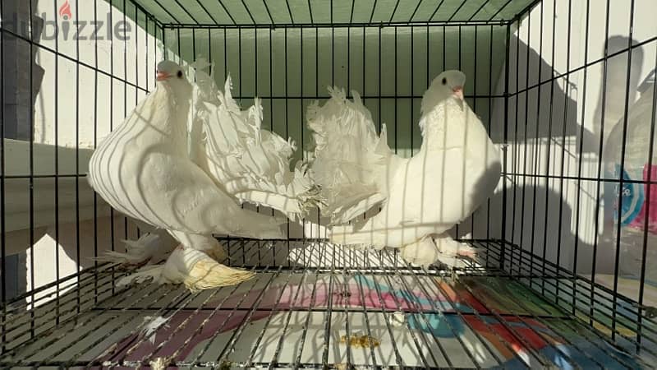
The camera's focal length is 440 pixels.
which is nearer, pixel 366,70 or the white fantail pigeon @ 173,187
white fantail pigeon @ 173,187
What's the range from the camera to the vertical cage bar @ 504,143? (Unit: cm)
71.6
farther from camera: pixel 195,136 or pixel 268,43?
pixel 268,43
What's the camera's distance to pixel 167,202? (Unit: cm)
53.2
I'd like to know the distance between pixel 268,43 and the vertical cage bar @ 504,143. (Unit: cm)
44.9
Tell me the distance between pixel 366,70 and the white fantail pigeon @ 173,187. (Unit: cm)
42.5
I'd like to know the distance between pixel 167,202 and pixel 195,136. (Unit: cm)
12.2
